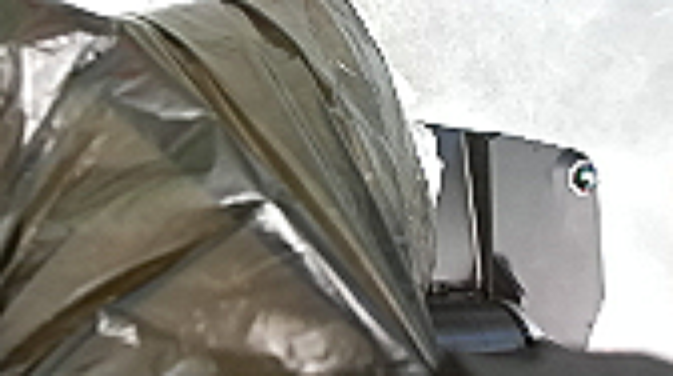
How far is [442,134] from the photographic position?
555mm

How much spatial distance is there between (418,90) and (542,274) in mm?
490

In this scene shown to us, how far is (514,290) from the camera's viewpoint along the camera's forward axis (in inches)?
21.56

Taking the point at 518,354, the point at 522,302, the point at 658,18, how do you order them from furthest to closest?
the point at 658,18, the point at 522,302, the point at 518,354

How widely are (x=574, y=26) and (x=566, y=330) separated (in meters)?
0.90

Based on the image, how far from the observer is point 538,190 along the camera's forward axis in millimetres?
583

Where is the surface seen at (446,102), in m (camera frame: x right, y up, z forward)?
(0.271, 0.212, 0.893)

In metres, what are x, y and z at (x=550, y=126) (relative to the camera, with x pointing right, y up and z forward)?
(0.600, 0.174, 1.016)

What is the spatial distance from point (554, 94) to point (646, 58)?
41.8 cm

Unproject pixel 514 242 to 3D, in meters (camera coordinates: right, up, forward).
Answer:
(0.274, -0.083, 0.559)

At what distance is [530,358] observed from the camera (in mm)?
101

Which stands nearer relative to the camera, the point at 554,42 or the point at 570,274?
the point at 570,274

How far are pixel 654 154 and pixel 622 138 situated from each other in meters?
0.16

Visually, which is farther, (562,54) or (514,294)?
(562,54)

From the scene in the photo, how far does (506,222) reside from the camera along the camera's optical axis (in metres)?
0.56

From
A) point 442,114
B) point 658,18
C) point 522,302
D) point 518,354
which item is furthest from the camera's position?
point 658,18

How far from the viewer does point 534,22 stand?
0.99 m

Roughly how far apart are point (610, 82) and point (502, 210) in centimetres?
88.1

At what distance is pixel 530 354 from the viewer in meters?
0.10

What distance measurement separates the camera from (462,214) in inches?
21.78

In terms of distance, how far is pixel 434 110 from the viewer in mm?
882

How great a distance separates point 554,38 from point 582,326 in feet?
2.65
